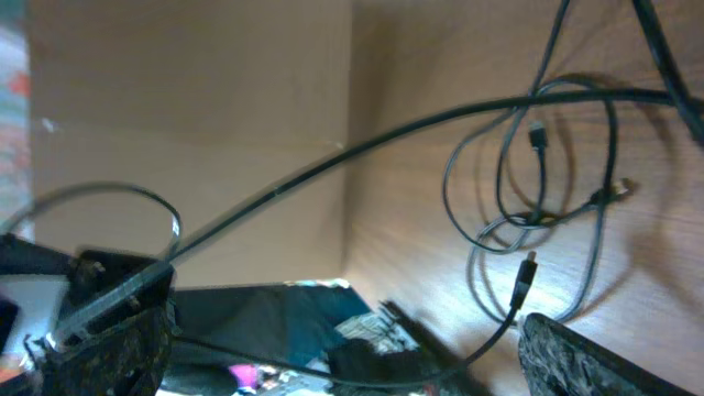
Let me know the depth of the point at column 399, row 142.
693 millimetres.
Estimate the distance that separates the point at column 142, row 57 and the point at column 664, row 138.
963 millimetres.
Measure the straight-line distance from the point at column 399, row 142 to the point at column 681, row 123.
469 millimetres.
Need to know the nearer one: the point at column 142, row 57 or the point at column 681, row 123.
The point at column 681, row 123.
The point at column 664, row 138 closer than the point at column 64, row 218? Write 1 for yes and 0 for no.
1
